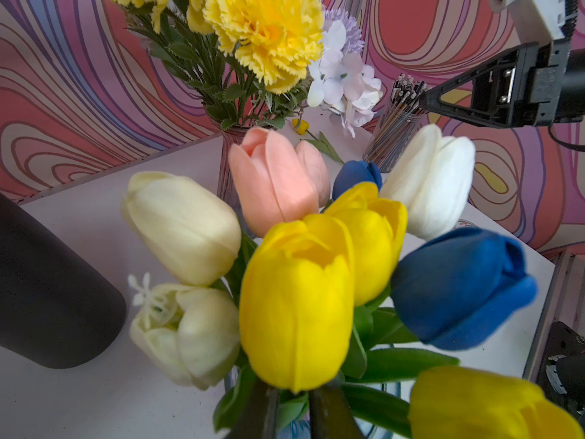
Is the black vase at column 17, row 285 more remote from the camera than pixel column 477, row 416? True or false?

True.

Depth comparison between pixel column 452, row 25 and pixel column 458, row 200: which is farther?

pixel column 452, row 25

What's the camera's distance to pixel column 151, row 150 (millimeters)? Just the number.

538

